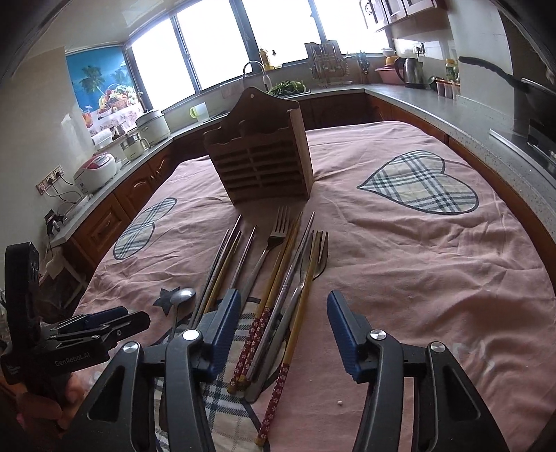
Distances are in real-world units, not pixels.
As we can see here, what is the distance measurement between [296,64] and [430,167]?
1.70 metres

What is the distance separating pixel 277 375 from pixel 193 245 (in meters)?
0.23

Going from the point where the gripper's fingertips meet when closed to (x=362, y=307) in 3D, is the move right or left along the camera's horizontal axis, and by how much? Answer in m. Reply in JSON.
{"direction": "right", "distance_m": 0.069}

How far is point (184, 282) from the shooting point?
10.04 inches

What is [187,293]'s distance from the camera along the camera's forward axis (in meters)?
0.24

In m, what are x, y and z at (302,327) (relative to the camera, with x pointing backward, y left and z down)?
(-0.178, -0.018, 0.079)

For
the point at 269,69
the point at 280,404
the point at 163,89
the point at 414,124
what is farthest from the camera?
the point at 163,89

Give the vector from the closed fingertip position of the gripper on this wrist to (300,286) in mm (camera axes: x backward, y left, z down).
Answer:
(-80, -16, 11)

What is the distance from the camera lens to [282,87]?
1285mm

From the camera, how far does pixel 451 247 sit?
18.3 centimetres

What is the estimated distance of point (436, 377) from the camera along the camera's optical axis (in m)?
0.05

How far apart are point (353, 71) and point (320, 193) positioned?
5.171 ft

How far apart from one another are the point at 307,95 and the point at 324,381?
4.574 ft

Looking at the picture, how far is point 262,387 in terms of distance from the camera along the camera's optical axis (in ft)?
0.48

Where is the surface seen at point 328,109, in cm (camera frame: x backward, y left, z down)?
(-115.1, -29.1, -80.9)

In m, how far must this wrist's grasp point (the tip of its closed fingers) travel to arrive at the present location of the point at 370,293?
0.10

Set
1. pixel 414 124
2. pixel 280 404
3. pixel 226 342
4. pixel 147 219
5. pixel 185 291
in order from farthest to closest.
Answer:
pixel 414 124
pixel 147 219
pixel 185 291
pixel 280 404
pixel 226 342

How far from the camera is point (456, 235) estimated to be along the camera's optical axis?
18.9 centimetres

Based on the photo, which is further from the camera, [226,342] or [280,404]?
[280,404]

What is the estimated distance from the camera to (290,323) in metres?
0.18

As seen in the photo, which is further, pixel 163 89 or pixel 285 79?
pixel 163 89

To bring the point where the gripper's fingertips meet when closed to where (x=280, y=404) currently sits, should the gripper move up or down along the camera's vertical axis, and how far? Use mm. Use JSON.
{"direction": "down", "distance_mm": 94}

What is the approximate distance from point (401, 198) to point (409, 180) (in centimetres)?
5.6

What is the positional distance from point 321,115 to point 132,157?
141.5 cm

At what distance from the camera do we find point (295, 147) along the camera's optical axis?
0.27 m

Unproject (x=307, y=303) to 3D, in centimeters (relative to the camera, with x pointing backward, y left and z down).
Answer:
(-19.4, -2.3, 6.0)
